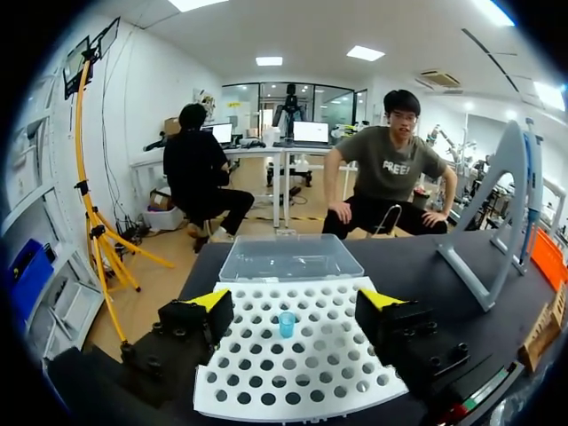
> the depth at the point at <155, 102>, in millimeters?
1700 mm
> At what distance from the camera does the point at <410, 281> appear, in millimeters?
225 mm
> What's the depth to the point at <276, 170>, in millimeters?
1556 mm
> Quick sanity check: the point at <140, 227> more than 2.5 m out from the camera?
no
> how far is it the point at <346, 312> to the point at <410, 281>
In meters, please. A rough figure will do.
0.17 m
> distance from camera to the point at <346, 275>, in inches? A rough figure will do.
6 in
